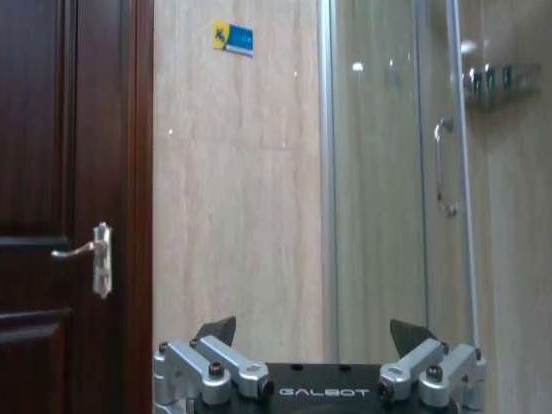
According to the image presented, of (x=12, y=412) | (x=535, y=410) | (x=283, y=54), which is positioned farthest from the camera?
(x=535, y=410)

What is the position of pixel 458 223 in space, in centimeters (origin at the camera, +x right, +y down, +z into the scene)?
(36.9, 2.5, 63.2)

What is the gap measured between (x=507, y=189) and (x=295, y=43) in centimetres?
101.7

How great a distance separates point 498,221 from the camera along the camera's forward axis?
1.34 meters

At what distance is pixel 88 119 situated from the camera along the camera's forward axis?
0.90 meters

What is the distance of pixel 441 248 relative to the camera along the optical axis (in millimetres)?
653

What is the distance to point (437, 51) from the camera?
2.260 feet

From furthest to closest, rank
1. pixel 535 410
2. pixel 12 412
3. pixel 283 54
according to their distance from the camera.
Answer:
pixel 535 410, pixel 283 54, pixel 12 412

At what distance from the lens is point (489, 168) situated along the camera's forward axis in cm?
138.9

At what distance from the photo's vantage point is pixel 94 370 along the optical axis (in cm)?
85.2

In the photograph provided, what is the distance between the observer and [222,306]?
0.89 metres

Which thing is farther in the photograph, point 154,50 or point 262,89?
point 262,89

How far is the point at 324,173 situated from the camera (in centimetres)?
102.8

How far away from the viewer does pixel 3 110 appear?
32.74 inches

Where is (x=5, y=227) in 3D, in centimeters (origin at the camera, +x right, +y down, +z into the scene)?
(-64.6, 3.8, 81.3)

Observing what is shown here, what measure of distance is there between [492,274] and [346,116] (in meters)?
0.90

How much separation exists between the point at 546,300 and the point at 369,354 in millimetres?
834

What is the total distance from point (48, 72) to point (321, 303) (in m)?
0.88

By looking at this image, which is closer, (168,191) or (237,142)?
(168,191)

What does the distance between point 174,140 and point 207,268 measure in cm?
27.0

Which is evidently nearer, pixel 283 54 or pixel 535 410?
pixel 283 54

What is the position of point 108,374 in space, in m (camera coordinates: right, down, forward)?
(-0.437, 0.329, 0.862)

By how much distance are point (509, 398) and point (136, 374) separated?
4.492 ft
